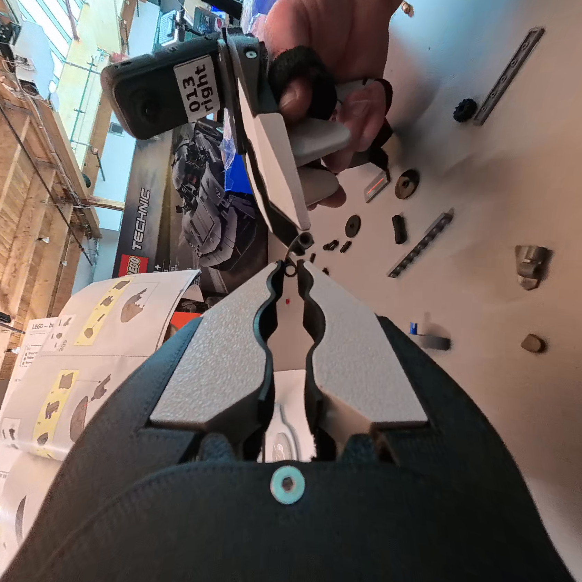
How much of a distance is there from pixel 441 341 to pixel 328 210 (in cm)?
22.5

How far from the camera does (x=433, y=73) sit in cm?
22.4

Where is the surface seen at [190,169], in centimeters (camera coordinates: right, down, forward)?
(-19.6, -23.9, 54.6)

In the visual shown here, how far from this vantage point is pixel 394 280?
237 mm

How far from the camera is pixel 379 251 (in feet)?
0.849

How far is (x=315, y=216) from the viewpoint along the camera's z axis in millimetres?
387

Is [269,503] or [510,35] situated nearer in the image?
[269,503]

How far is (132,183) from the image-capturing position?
0.494 meters

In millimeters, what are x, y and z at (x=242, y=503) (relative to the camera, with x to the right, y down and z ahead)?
(-8, 36, 47)

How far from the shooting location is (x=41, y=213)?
4941mm

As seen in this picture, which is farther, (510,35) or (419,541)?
(510,35)

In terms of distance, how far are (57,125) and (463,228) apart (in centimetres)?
632.1

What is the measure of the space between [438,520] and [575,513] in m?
0.141

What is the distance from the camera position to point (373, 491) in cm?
4.8

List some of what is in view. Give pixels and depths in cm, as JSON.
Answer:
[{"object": "instruction booklet", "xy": [102, 319], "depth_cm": 36.1}]

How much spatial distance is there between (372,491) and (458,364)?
0.526 ft

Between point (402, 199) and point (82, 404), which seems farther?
point (82, 404)

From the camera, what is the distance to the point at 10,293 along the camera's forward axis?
14.505 feet
